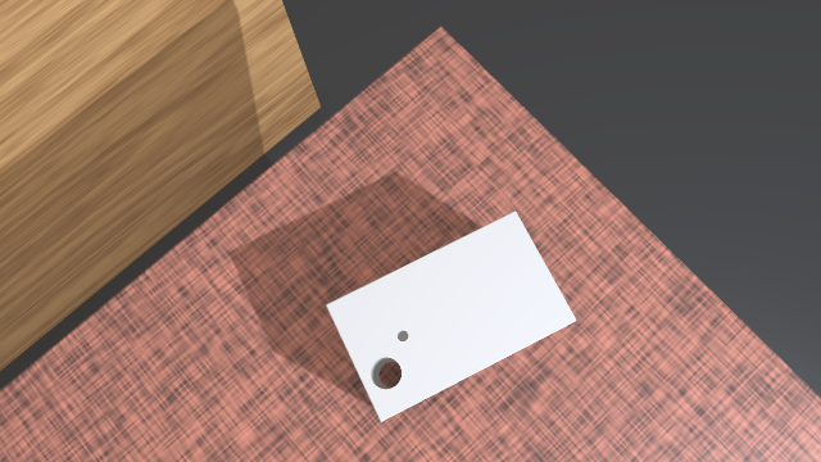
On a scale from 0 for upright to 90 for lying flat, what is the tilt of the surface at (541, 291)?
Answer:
90°
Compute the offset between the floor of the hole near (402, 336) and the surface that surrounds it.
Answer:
9mm
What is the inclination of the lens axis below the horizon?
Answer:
77°
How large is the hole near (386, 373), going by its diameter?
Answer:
18mm
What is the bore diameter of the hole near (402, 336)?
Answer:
7mm
